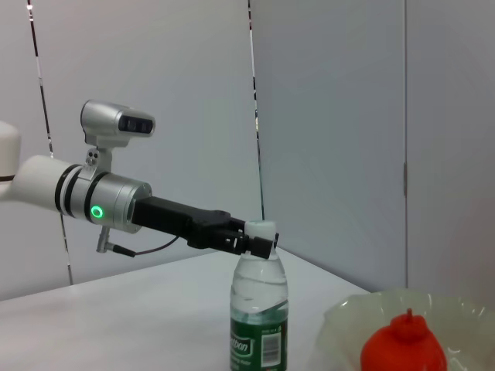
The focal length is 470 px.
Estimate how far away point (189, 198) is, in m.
0.954
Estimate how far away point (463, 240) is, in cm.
58.9
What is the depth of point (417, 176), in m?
0.640
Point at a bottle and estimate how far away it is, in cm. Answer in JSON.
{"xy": [258, 293], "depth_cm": 44.3}
